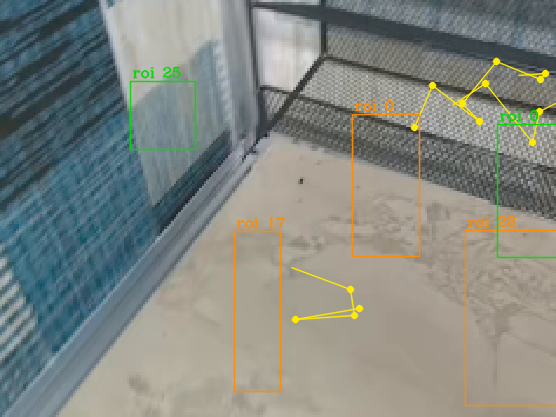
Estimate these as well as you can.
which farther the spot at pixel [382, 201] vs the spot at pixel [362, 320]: The spot at pixel [382, 201].
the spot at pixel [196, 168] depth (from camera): 581 millimeters.
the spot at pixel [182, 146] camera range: 543 millimeters.
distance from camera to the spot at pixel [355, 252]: 462 millimeters.
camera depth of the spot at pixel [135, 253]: 528 millimeters.
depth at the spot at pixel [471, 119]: 469 millimeters.
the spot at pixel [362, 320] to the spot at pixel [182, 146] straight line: 246 millimeters.
